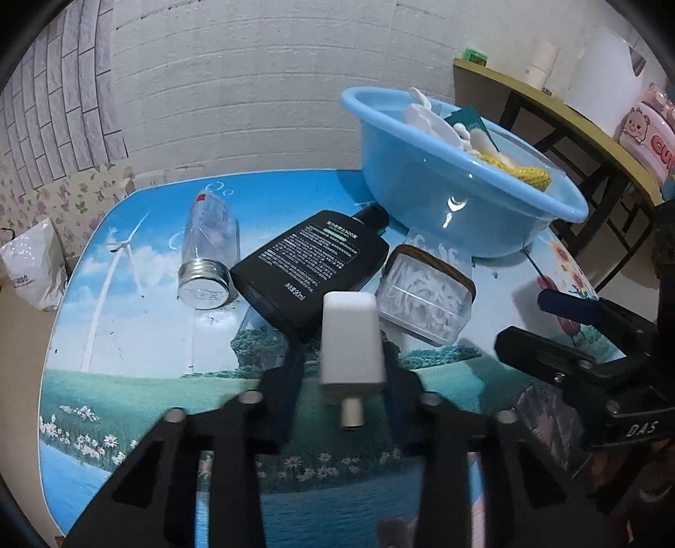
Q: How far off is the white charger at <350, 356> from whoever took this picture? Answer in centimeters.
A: 10.3 centimeters
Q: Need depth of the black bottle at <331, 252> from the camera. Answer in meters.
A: 0.155 meters
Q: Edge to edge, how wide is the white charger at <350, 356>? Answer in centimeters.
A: 2.7 centimeters
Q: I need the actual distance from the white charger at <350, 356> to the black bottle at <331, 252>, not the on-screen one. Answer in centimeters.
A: 7.2 centimeters
